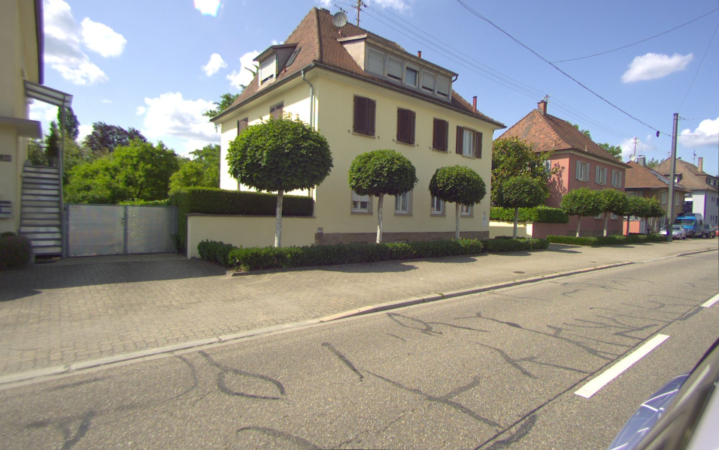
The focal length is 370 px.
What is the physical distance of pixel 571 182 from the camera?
28019 mm

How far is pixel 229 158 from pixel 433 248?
736 centimetres

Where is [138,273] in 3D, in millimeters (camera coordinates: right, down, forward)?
(-4974, 1169, 8547)

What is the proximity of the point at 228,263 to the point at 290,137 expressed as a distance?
11.2 feet

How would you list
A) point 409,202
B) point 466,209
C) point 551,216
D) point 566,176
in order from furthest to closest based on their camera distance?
point 566,176
point 551,216
point 466,209
point 409,202

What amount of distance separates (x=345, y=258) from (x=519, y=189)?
442 inches

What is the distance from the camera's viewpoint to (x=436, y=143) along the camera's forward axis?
1815cm

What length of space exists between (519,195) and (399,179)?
8.75 m

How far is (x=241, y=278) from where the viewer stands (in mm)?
8344

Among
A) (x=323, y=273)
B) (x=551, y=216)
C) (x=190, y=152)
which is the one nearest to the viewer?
(x=323, y=273)

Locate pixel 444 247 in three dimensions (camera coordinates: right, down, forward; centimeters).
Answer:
(326, 93, 1346)

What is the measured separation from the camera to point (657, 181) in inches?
1683

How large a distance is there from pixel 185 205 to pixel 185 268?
9.44 ft

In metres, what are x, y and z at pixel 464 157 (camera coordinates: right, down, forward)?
(5.86, -3.24, 19.77)

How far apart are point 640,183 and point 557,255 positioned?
38604 mm

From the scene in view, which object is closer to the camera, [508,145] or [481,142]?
[481,142]

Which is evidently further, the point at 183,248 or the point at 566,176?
the point at 566,176

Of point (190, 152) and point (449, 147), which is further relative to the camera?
point (190, 152)

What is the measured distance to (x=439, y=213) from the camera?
18529mm

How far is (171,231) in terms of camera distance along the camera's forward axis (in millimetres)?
12379

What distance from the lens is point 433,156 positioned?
59.8 feet

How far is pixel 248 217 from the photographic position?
1243cm

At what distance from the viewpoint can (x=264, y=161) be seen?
368 inches
